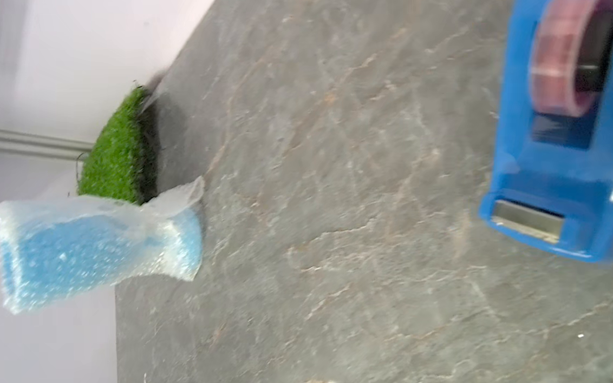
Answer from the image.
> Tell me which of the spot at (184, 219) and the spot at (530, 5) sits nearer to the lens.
the spot at (530, 5)
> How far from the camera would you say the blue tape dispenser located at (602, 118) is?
around 12.0 cm
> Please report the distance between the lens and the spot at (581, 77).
around 11.9 cm
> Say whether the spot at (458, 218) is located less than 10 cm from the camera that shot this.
nope
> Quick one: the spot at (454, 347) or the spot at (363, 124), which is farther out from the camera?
the spot at (363, 124)
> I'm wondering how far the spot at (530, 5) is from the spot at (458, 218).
around 10.2 cm
